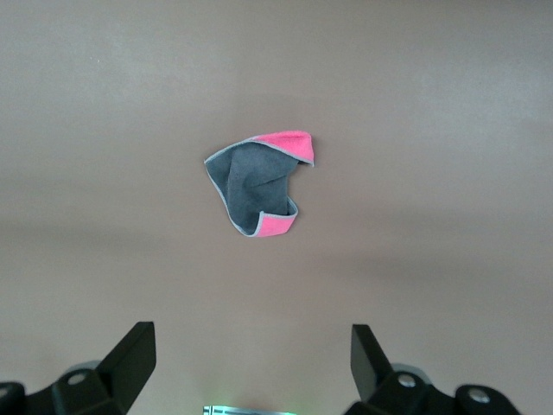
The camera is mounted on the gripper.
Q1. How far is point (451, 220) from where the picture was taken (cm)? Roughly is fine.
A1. 58 centimetres

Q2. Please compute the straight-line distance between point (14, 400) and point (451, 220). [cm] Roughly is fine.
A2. 62 centimetres

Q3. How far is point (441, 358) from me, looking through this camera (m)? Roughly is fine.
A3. 0.65 metres

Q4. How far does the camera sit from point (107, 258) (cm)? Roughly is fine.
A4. 61 centimetres

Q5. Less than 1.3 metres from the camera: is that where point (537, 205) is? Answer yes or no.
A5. yes

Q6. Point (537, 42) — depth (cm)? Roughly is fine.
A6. 51 centimetres

